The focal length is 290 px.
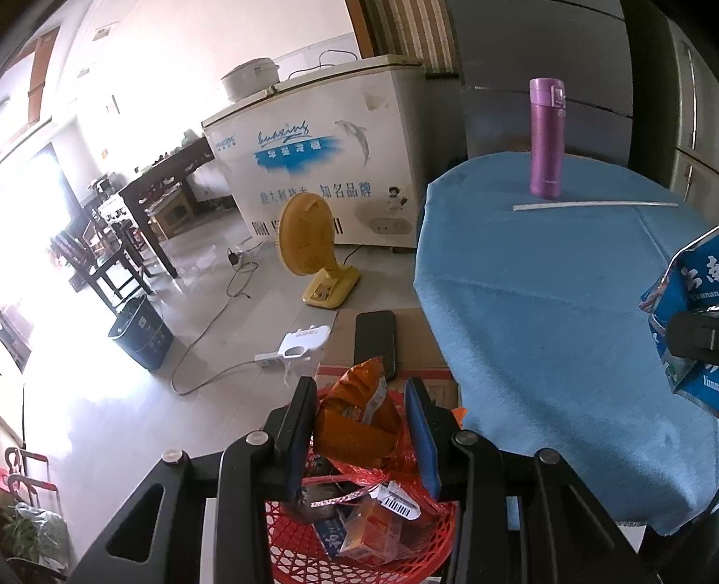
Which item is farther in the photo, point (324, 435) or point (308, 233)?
point (308, 233)

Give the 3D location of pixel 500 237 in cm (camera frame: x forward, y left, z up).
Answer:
(36.1, -19.6, 7.9)

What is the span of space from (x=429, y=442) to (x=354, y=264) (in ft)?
4.382

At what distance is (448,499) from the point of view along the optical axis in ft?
0.196

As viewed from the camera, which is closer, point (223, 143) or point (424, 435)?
point (424, 435)

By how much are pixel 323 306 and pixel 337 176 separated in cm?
56.5

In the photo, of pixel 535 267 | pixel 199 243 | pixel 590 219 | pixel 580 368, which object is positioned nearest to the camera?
pixel 580 368

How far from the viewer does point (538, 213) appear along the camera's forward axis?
390 mm

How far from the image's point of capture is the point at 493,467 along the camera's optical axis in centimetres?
5.9

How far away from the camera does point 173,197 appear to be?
2.528 metres

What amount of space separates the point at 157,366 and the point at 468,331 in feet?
5.045

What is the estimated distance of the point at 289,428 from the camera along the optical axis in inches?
3.08

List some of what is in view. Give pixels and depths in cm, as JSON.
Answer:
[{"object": "blue bin", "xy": [141, 334], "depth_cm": 109.9}, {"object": "purple flask", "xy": [547, 138], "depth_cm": 35.1}, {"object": "long white straw", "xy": [591, 203], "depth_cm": 38.6}, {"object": "crumpled orange snack bag", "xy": [358, 420], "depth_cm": 10.3}, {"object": "yellow fan", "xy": [312, 252], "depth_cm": 112.1}, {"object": "power strip", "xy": [302, 348], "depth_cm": 81.0}]

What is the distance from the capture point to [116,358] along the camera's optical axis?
53.67 inches

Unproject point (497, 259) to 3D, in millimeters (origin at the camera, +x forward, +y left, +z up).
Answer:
(330, -174, 43)

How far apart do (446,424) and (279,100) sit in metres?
1.298

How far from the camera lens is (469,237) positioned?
37.2 cm

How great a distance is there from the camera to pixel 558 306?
256 millimetres
